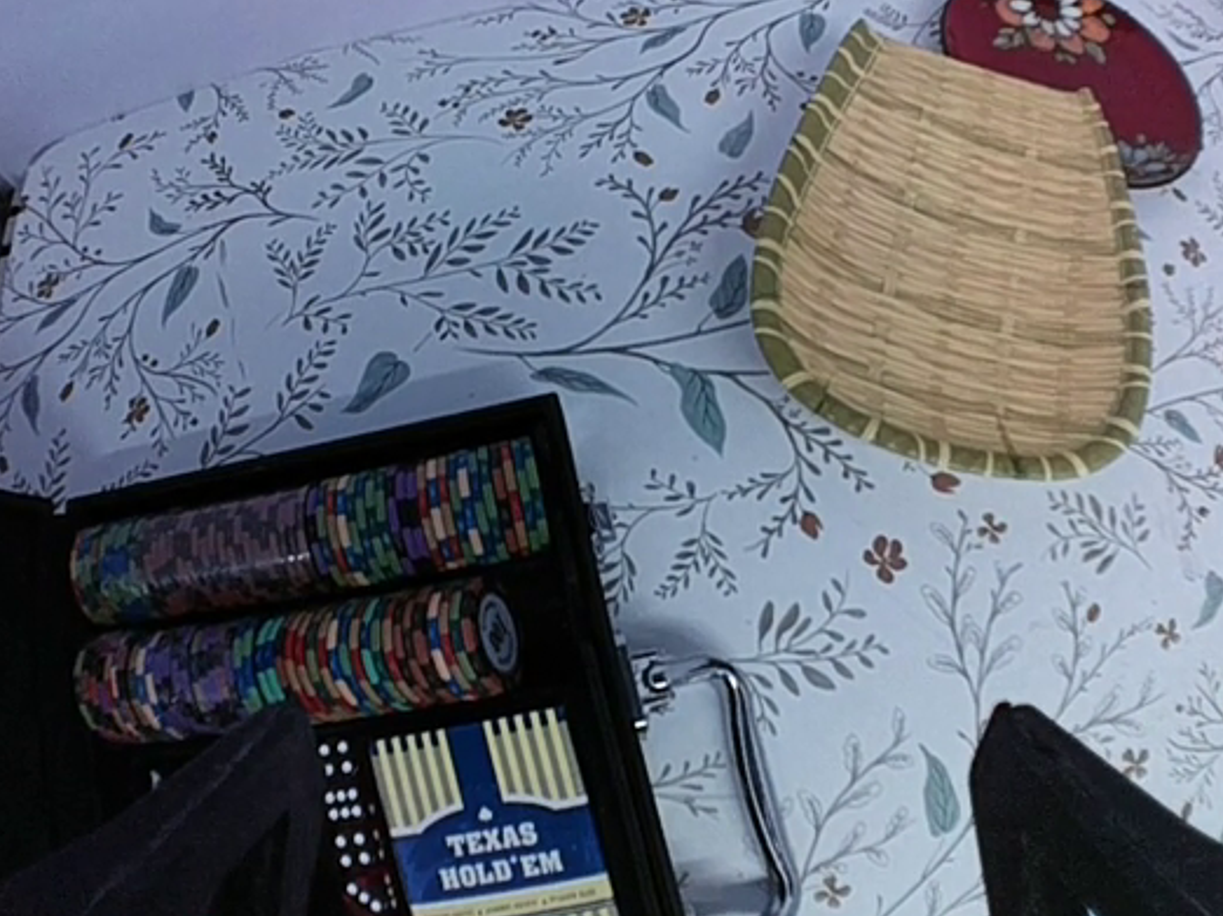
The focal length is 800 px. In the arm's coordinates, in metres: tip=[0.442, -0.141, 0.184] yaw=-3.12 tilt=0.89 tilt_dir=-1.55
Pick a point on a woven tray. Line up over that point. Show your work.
Woven tray: at (950, 301)
Where the gripper would land: (644, 734)
Error right in the image ≈ 0.127 m
Error up in the image ≈ 0.165 m
Image right, in the arm's axes = (cos(yaw), sin(yaw)) = (cos(-3.12), sin(-3.12)) = (-1.000, -0.022)
Image up, in the arm's axes = (-sin(yaw), cos(yaw)) = (0.022, -1.000)
Move = error right · image right + error up · image up = 0.127 · (-1.000, -0.022) + 0.165 · (0.022, -1.000) = (-0.123, -0.168) m
Goal = tip + move = (0.442, -0.141) + (-0.123, -0.168) = (0.319, -0.309) m
Distance to move = √((-0.123)² + (-0.168)²) = 0.208 m
Already lined up (within 0.02 m)? 0.208 ≥ 0.02, so no
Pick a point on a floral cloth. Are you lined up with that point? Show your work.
Floral cloth: at (383, 230)
Where the gripper would land: (644, 734)
Error right in the image ≈ -0.118 m
Error up in the image ≈ 0.205 m
Image right, in the arm's axes = (cos(yaw), sin(yaw)) = (cos(-3.12), sin(-3.12)) = (-1.000, -0.022)
Image up, in the arm's axes = (-sin(yaw), cos(yaw)) = (0.022, -1.000)
Move = error right · image right + error up · image up = -0.118 · (-1.000, -0.022) + 0.205 · (0.022, -1.000) = (0.123, -0.202) m
Goal = tip + move = (0.442, -0.141) + (0.123, -0.202) = (0.565, -0.343) m
Distance to move = √(0.123² + (-0.202)²) = 0.237 m
Lined up (within 0.02 m)? 0.237 ≥ 0.02, so no
